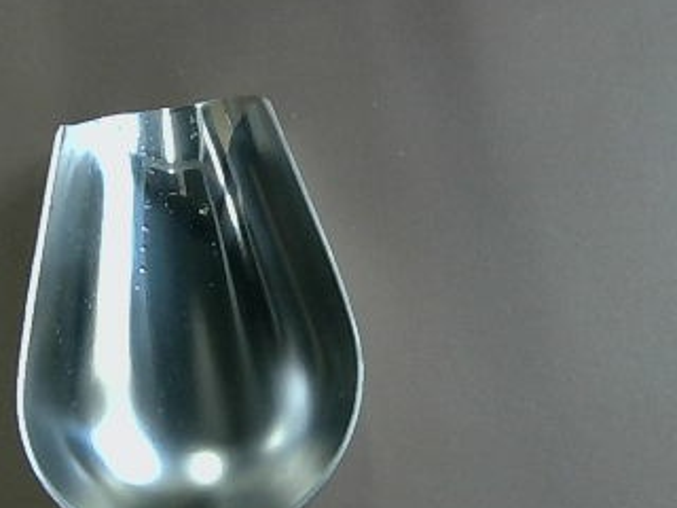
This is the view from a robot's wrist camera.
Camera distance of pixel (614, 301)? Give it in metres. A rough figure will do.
0.32 meters

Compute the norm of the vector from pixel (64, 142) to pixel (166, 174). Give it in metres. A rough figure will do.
0.03 meters

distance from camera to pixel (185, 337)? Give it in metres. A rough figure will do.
0.29 meters

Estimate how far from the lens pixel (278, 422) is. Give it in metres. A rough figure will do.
0.28 meters

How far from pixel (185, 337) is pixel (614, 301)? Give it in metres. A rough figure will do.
0.14 meters

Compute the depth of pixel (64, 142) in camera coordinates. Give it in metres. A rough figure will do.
0.30 meters

